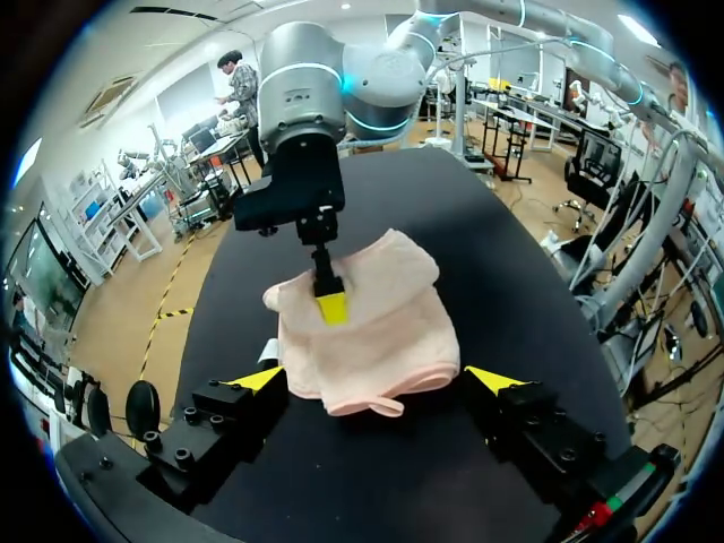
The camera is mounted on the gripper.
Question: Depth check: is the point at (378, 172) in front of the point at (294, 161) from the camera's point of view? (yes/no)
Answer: No.

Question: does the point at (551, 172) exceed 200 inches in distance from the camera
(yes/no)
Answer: No.

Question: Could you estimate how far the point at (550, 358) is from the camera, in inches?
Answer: About 9.7 inches.

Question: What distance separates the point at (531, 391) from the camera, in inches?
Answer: About 2.8 inches.

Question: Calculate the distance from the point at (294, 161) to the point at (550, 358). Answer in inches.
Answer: About 14.9 inches.

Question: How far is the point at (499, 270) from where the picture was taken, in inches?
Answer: About 13.9 inches.

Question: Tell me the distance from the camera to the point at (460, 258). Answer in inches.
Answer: About 14.9 inches.

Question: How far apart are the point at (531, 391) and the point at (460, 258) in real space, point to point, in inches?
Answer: About 13.0 inches.

